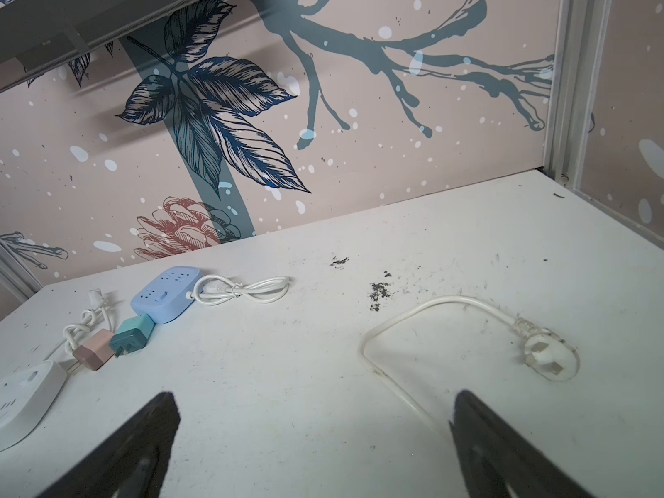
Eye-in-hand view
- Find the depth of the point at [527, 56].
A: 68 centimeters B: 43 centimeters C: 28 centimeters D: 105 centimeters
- B
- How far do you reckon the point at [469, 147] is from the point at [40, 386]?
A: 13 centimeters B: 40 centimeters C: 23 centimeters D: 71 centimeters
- D
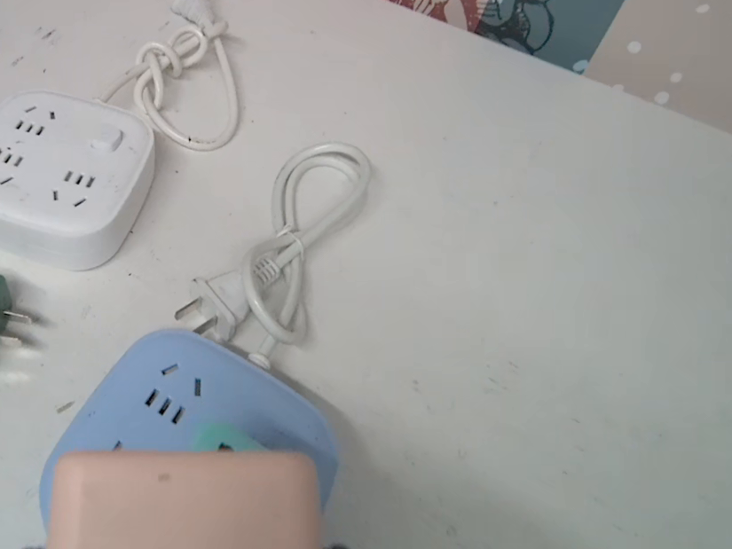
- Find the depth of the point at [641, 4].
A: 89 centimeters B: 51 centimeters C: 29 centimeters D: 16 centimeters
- B
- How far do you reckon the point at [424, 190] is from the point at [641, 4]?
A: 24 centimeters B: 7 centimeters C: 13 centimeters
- A
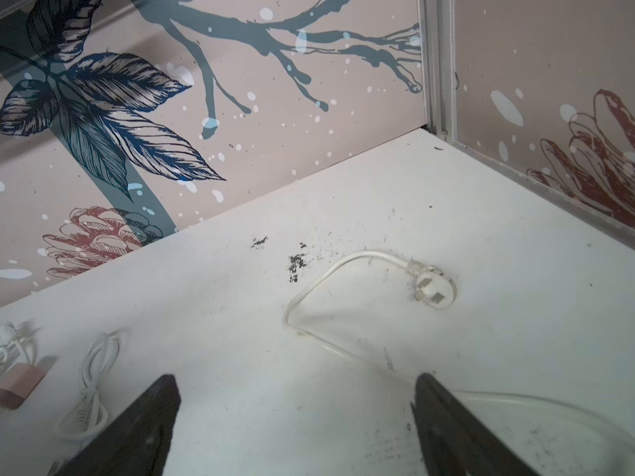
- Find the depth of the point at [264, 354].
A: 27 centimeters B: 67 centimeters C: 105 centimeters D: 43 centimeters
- A
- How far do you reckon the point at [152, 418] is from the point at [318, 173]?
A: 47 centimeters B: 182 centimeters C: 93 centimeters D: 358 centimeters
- A
